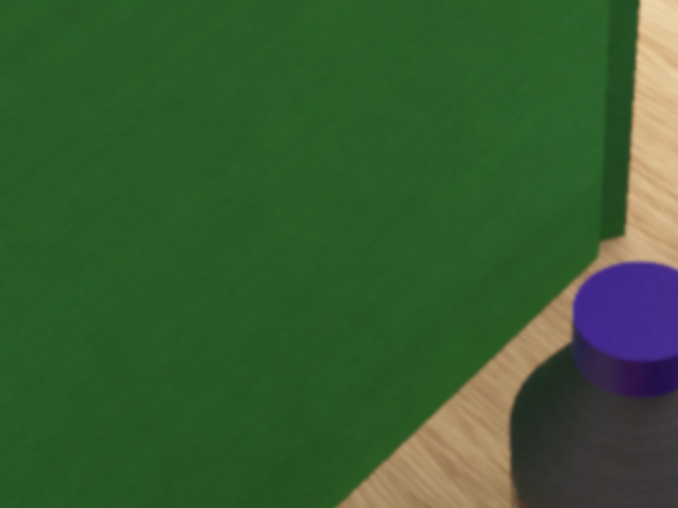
1. From this vantage point, how far off is pixel [344, 231]?
1. 25.7 cm
2. 36.7 cm
2
2. From this vantage point, how far off is pixel [577, 233]?
1. 85.3 cm
2. 47.8 cm
2
3. From this vantage point, how far off is pixel [542, 417]?
1. 17.4 cm
2. 31.6 cm
2
4. From this vantage point, how far off is pixel [411, 389]?
1. 181.4 cm
2. 43.7 cm
3. 70.2 cm
4. 112.9 cm
2
5. From this vantage point, how far off is pixel [446, 53]?
1. 36.6 cm
2. 21.6 cm
1
